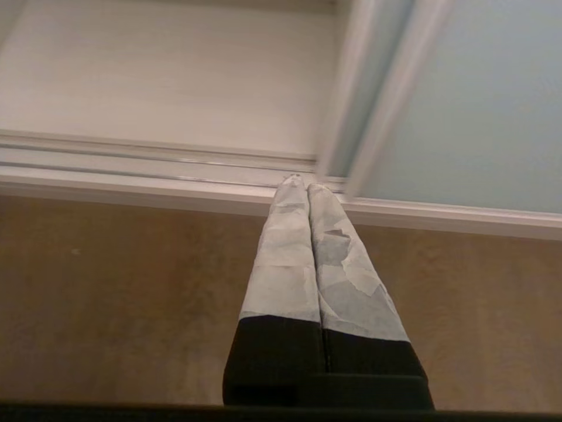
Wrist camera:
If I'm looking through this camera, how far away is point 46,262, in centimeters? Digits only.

73.1

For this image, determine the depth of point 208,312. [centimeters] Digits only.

71.5

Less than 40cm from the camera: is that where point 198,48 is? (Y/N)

N

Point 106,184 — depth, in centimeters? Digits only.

73.9

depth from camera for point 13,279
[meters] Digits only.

0.713

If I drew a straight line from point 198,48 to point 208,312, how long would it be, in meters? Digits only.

0.610

